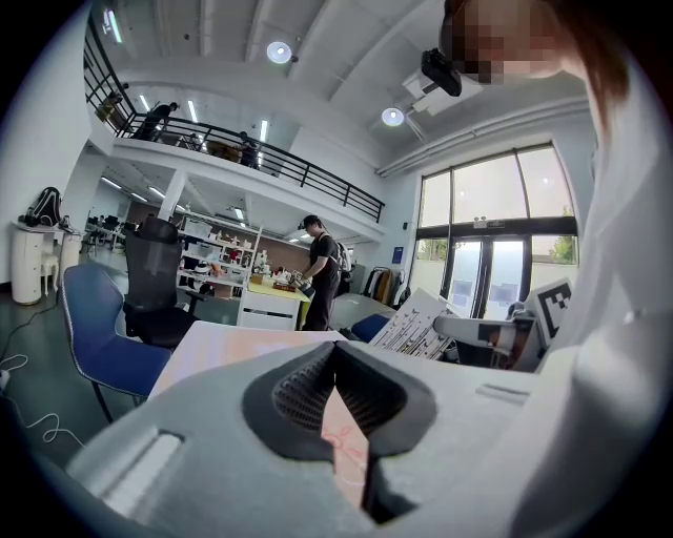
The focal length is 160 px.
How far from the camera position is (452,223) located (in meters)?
3.119

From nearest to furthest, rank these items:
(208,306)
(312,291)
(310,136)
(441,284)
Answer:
(312,291), (208,306), (441,284), (310,136)

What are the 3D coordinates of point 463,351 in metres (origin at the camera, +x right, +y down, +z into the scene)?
(0.176, 0.120, 0.168)

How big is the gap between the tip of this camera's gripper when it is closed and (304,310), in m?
1.659

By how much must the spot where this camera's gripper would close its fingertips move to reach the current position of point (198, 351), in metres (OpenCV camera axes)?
(-0.420, 0.208, 0.243)

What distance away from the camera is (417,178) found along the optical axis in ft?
12.941

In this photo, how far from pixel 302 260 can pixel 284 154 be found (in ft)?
16.717

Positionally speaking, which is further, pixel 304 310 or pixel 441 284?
pixel 441 284

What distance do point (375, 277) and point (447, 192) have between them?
290.5 cm

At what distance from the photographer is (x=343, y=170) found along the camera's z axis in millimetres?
4244

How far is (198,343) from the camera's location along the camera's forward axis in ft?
1.280

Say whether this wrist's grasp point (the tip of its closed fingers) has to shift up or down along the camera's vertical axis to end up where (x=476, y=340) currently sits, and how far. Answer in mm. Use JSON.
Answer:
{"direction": "down", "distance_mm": 37}

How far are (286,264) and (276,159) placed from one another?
16.048 ft

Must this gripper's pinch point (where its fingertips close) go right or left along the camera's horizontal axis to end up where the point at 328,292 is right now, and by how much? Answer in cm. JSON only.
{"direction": "left", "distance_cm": 9.1}

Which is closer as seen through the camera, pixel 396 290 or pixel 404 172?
pixel 396 290

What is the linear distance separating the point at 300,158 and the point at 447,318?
4445 mm

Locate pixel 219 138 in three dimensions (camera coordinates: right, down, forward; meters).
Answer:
(-2.888, -3.162, 2.778)

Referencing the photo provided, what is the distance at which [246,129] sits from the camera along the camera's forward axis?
4197mm

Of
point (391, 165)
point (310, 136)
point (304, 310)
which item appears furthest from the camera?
point (391, 165)

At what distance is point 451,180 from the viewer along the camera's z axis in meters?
3.243

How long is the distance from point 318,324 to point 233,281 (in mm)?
2313

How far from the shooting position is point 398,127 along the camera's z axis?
3.636m

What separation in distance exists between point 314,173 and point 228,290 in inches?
141.55

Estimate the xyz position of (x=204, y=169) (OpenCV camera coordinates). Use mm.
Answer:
(-2679, -1956, 2409)

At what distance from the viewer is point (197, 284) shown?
2.820 m

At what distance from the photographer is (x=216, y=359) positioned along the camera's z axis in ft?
1.168

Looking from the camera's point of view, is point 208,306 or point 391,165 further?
point 391,165
